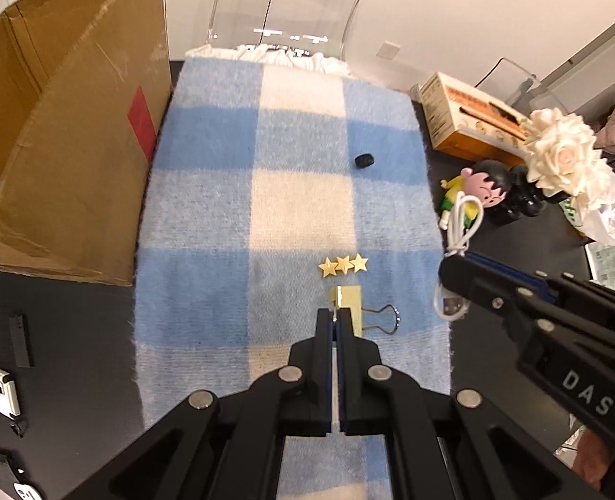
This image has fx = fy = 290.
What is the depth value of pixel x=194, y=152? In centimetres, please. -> 31.7 centimetres.
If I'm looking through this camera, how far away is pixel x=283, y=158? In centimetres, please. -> 34.4 centimetres.
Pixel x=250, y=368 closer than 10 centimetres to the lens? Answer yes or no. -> No.
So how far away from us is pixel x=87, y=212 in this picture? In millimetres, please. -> 166 millimetres.
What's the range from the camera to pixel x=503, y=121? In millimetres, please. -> 408 millimetres.
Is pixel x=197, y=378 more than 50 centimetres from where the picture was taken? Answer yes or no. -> No.
